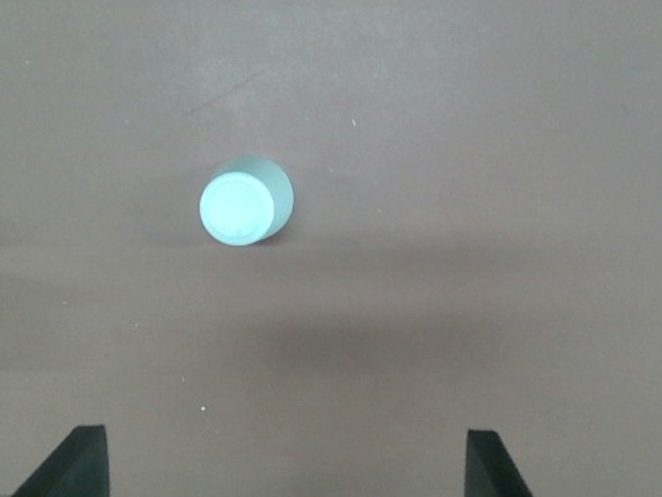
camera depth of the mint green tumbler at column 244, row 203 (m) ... 0.454
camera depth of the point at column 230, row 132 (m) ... 0.528
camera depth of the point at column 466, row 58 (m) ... 0.514
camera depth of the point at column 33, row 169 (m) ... 0.536
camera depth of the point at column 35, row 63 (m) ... 0.518
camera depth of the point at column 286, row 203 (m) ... 0.516
